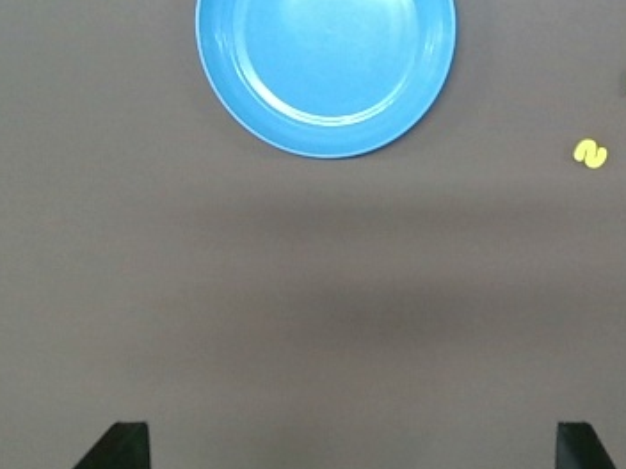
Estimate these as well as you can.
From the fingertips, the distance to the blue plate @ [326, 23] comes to 42 centimeters.
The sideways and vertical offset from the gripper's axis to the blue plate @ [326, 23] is 5 centimeters to the left and 15 centimeters up.
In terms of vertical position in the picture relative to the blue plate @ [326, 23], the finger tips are further down.
